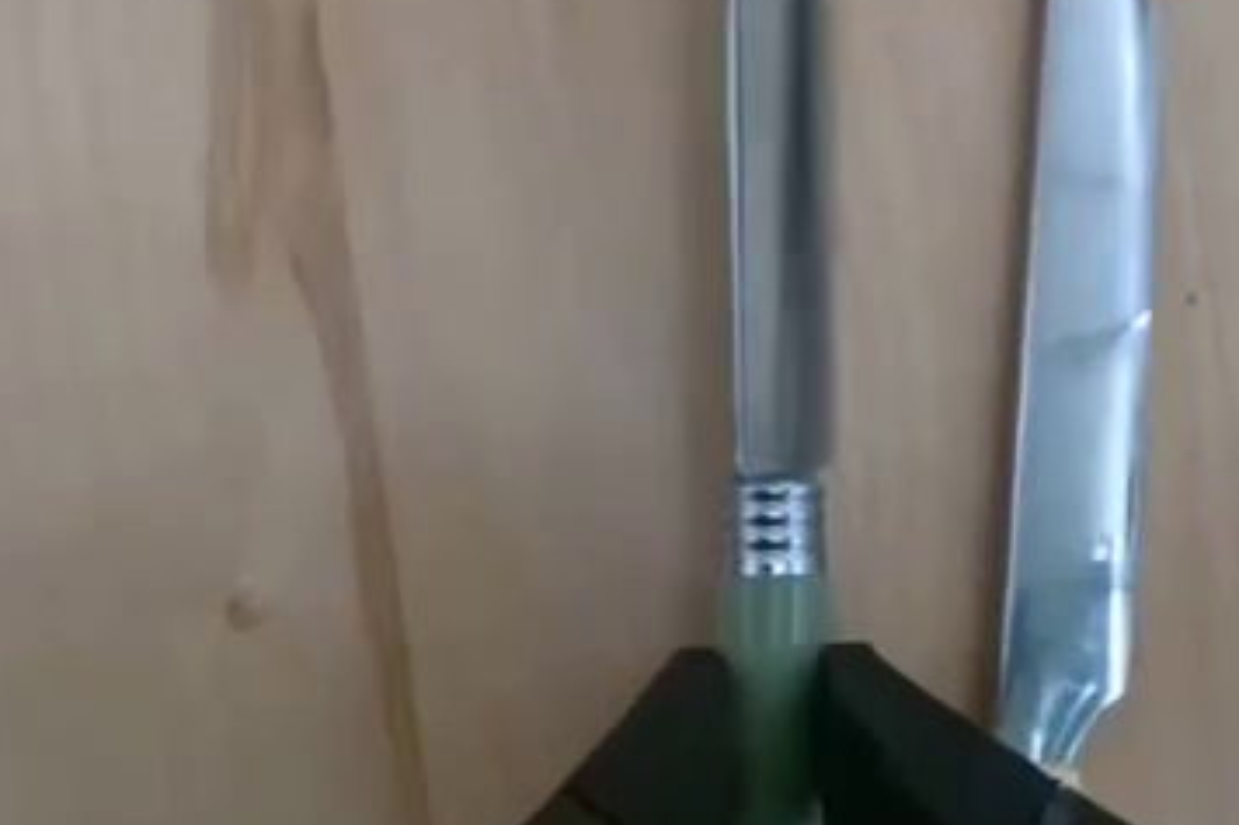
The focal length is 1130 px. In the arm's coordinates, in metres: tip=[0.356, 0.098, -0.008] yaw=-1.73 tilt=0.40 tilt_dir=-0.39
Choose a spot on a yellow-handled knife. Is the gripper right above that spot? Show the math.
Yellow-handled knife: at (1080, 353)
Going straight down, the gripper lands at: (755, 681)
Offset right in the picture ≈ 0.031 m
Offset up in the picture ≈ 0.033 m
Picture right, in the arm's axes = (cos(yaw), sin(yaw)) = (cos(-1.73), sin(-1.73)) = (-0.159, -0.987)
Picture up, in the arm's axes = (-sin(yaw), cos(yaw)) = (0.987, -0.159)
Move = offset right · picture right + offset up · picture up = 0.031 · (-0.159, -0.987) + 0.033 · (0.987, -0.159) = (0.028, -0.036) m
New position = tip + move = (0.356, 0.098) + (0.028, -0.036) = (0.384, 0.062) m
Length of the move = √(0.028² + (-0.036)²) = 0.046 m
Lined up (within 0.02 m)? 0.046 ≥ 0.02, so no
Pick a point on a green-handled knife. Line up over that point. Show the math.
Green-handled knife: at (770, 388)
Going straight down, the gripper lands at: (755, 681)
Offset right in the picture ≈ 0.000 m
Offset up in the picture ≈ 0.028 m
Picture right, in the arm's axes = (cos(yaw), sin(yaw)) = (cos(-1.73), sin(-1.73)) = (-0.159, -0.987)
Picture up, in the arm's axes = (-sin(yaw), cos(yaw)) = (0.987, -0.159)
Move = offset right · picture right + offset up · picture up = 0.000 · (-0.159, -0.987) + 0.028 · (0.987, -0.159) = (0.028, -0.004) m
New position = tip + move = (0.356, 0.098) + (0.028, -0.004) = (0.384, 0.094) m
Length of the move = √(0.028² + (-0.004)²) = 0.028 m
Lined up before moving (within 0.02 m)? 0.028 ≥ 0.02, so no
